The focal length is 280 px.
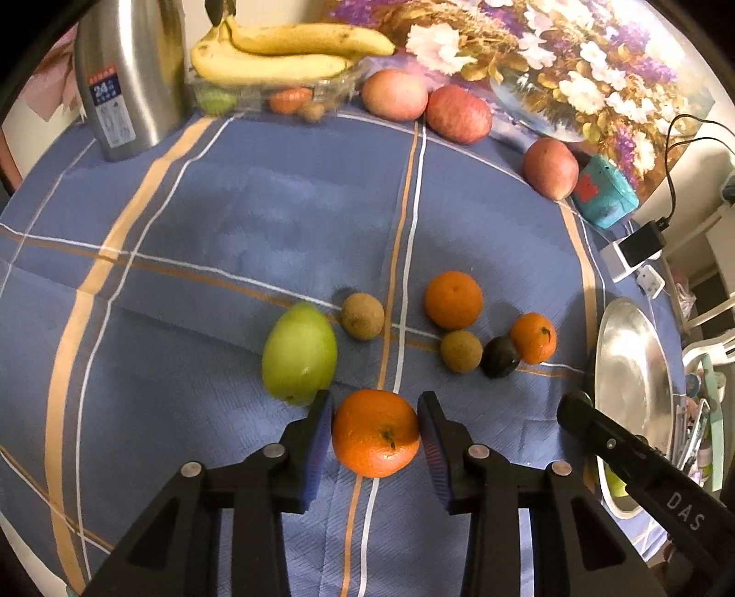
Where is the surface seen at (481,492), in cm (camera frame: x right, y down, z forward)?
(3.0, 4.6, 6.2)

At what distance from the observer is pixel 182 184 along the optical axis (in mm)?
172

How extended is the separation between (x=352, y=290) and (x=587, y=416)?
158mm

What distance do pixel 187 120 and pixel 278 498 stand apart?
354mm

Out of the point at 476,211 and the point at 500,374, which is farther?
the point at 476,211

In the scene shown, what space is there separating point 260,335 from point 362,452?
88 millimetres

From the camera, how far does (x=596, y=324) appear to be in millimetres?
221

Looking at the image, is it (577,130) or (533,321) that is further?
(577,130)

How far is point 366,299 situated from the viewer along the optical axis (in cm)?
15.7

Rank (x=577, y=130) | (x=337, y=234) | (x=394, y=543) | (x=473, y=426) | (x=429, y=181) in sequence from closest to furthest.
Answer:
(x=394, y=543), (x=473, y=426), (x=337, y=234), (x=429, y=181), (x=577, y=130)

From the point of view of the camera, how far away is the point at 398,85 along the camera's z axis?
0.702 feet

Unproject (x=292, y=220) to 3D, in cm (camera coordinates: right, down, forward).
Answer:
(-5.5, -7.1, 18.1)

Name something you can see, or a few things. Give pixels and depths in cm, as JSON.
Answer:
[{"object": "orange", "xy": [375, 432], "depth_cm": 10.7}]

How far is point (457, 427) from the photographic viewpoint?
0.301ft

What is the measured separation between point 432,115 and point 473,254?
7.24 inches

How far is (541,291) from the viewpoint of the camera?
0.21 meters

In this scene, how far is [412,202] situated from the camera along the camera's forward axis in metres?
0.21

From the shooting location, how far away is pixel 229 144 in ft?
0.64
